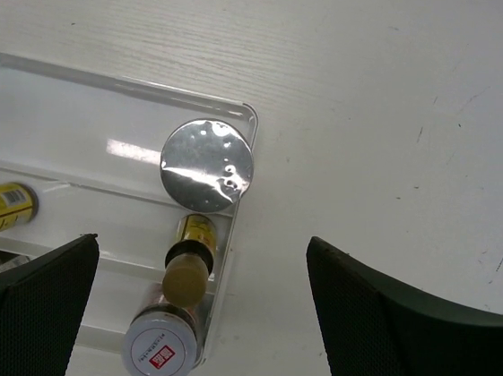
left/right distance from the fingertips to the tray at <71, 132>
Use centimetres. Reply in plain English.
Measured sideways from the fingers, the position of the tray at <71, 132> is 14.2 cm to the left.
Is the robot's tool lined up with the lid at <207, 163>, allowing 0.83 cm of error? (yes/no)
No.
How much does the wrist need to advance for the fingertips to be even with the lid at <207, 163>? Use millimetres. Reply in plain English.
Along the gripper's pointing direction, the lid at <207, 163> lies ahead of the fingertips by 70 mm.
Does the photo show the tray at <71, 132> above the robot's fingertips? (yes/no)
Yes.
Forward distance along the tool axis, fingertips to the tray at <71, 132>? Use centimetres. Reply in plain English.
For the fingertips to be even with the tray at <71, 132>, the arm must advance 19.7 cm.
